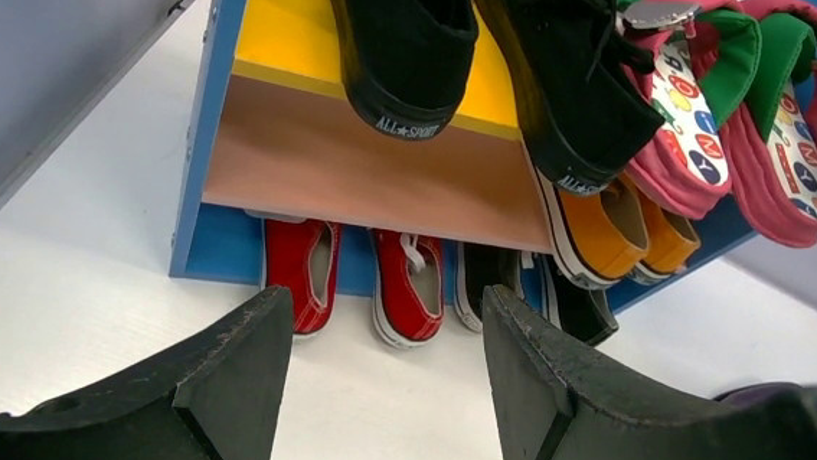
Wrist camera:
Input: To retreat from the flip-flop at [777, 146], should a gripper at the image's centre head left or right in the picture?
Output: left
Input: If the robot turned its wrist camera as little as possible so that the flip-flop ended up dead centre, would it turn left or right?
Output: right
